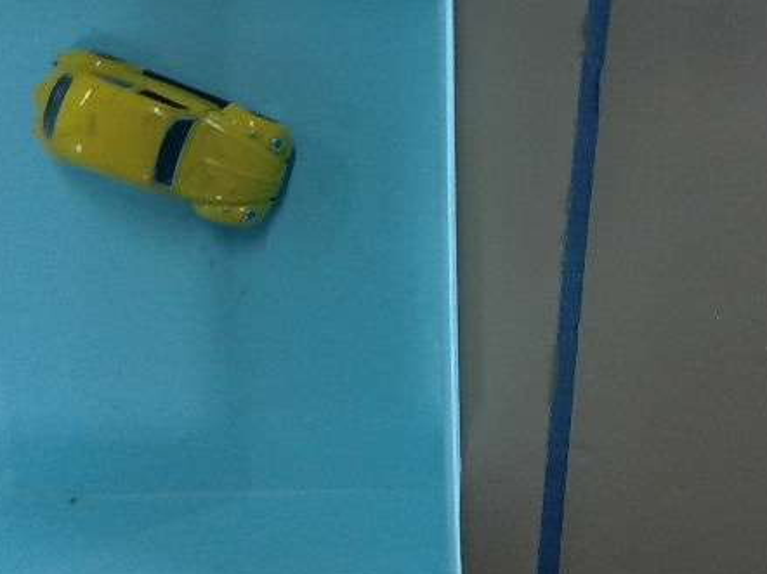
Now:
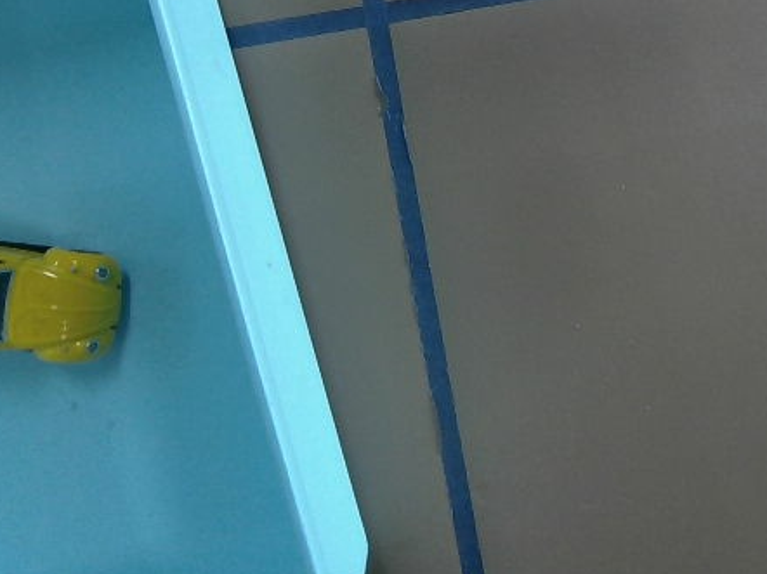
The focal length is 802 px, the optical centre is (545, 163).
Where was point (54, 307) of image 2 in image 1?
[225, 166]
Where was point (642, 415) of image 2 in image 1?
[757, 421]
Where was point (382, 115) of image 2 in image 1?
[583, 56]
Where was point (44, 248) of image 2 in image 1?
[224, 103]
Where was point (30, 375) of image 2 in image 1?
[176, 222]
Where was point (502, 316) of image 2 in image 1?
[647, 288]
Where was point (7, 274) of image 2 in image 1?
[189, 122]
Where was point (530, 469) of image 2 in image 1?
[633, 442]
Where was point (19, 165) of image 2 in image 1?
[212, 11]
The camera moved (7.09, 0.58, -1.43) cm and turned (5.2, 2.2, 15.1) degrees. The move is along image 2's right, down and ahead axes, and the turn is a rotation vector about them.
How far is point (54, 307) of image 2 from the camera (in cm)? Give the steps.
Same point in image 1: (225, 166)
Lens distortion: small
With the camera's turn undone = (225, 166) rotated by (-5.2, -2.2, -15.1) degrees = (208, 329)
Disparity in x = 208 - 54 = 154 px
Pixels from centre = 208 - 545 = -337 px
Depth = (focal length * move right - pixels from centre * move ahead) / disparity = (802 * 7.09 - (-337) * (-1.43)) / 154 = (5686.18 - 481.91) / 154 = 5204.27 / 154 = 33.8 cm
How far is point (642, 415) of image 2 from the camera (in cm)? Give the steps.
Same point in image 1: (757, 421)
Lens distortion: small
With the camera's turn undone = (757, 421) rotated by (-5.2, -2.2, -15.1) degrees = (801, 437)
Disparity in x = 801 - 642 = 159 px
Pixels from centre = 801 - 545 = 256 px
Depth = (focal length * move right - pixels from centre * move ahead) / disparity = (802 * 7.09 - 256 * (-1.43)) / 159 = (5686.18 - (-366.08)) / 159 = 6052.26 / 159 = 38.1 cm
